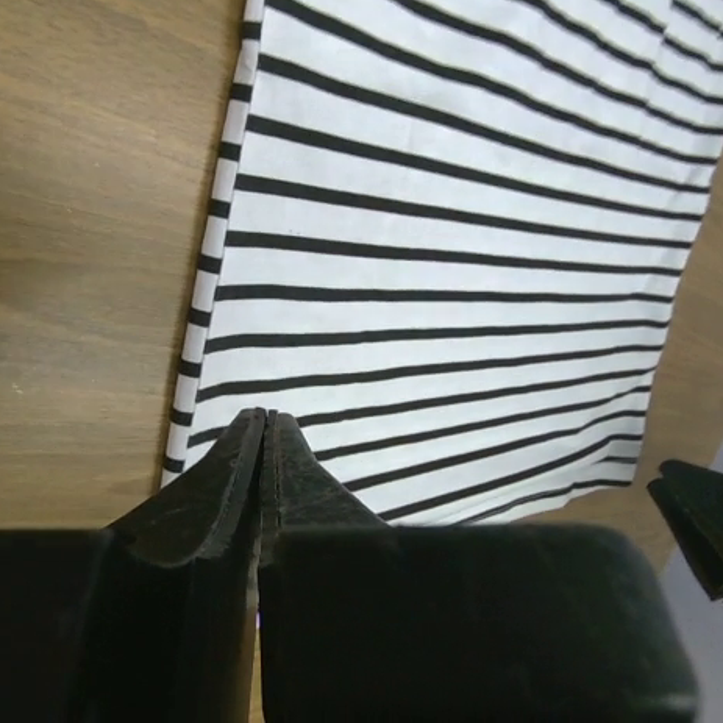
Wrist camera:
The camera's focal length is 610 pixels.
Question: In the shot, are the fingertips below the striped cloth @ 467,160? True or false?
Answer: true

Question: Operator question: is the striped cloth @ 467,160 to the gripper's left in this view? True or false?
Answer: false

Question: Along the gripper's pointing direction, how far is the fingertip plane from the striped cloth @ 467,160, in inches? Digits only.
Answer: 6.2

